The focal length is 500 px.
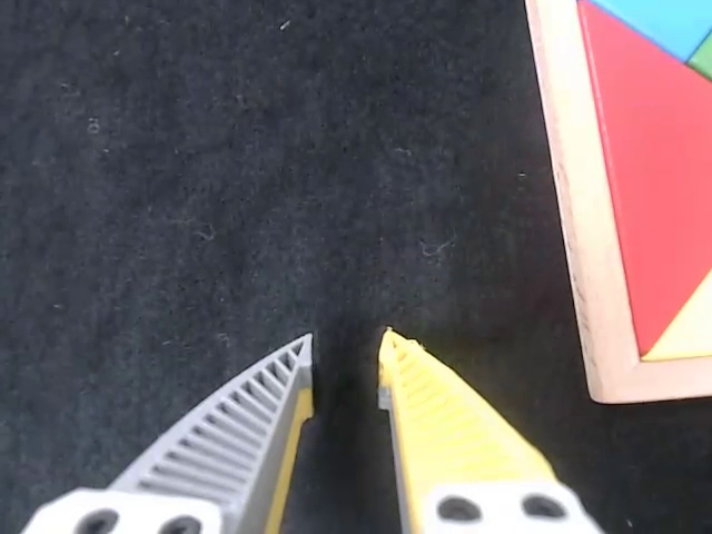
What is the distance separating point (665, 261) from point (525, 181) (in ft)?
0.132

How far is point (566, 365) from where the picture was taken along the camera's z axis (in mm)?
134

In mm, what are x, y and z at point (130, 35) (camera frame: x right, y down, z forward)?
(-65, -69, 155)

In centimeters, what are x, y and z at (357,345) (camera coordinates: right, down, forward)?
(0.4, 2.3, 13.9)

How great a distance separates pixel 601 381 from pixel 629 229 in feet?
0.129

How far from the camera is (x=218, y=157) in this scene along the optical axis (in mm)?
148

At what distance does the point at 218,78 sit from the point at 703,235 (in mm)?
140

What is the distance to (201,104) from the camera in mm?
151

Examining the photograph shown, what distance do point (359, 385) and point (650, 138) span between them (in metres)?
0.101

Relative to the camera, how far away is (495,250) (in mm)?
139

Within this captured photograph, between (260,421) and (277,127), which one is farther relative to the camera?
(277,127)

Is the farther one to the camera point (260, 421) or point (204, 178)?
point (204, 178)

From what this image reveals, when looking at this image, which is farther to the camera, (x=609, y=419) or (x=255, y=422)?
(x=609, y=419)

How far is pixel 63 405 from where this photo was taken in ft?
0.471

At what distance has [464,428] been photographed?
93mm

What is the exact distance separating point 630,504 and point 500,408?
0.130 feet

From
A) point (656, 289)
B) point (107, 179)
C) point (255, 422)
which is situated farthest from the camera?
point (107, 179)

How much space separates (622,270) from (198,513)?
0.115 m

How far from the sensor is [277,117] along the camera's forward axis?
0.488 feet

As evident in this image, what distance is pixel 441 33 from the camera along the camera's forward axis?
148 mm

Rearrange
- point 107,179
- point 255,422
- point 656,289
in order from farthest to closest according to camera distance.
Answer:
point 107,179 → point 656,289 → point 255,422

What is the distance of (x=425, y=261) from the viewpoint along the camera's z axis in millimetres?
140

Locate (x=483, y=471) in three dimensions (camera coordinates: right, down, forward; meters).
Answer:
(0.023, 0.034, 0.082)
